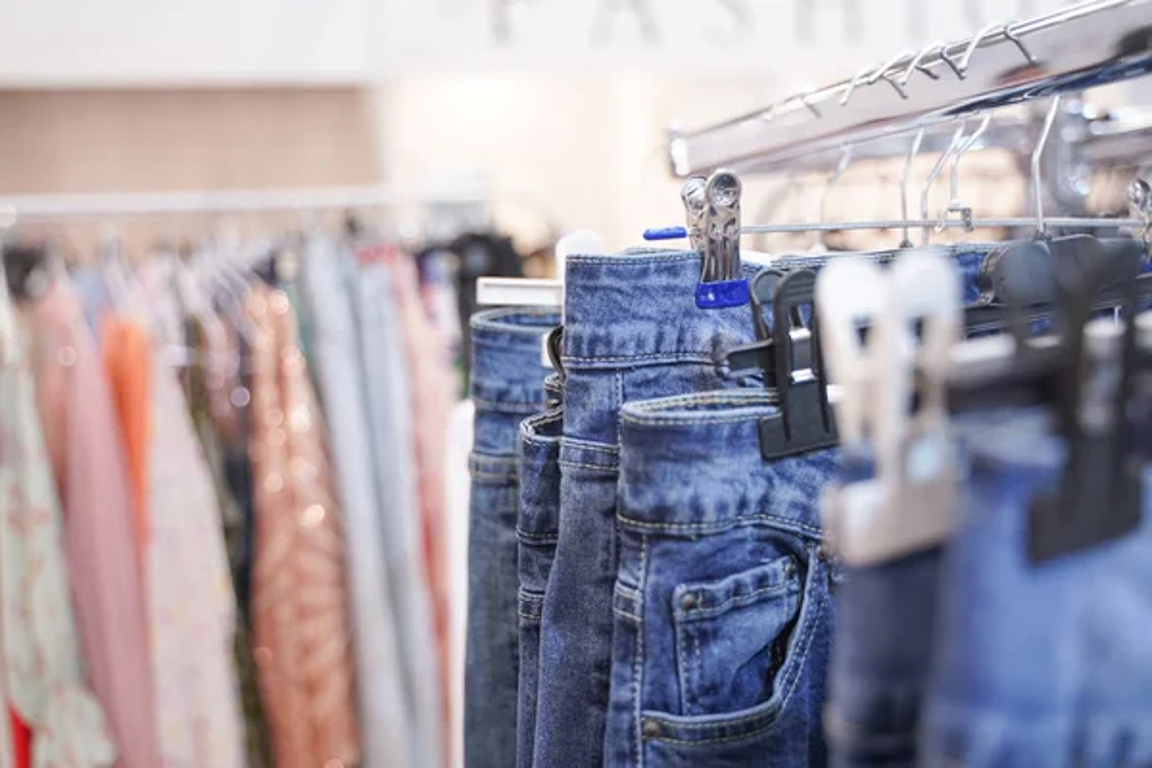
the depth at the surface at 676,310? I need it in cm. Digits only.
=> 52.7
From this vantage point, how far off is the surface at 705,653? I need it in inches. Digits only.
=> 18.8
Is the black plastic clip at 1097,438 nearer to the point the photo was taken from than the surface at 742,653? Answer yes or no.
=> Yes.
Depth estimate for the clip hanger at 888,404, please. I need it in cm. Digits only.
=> 36.6
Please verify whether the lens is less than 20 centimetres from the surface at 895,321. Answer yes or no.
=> No.
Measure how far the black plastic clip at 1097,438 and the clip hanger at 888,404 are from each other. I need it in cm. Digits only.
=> 5.0
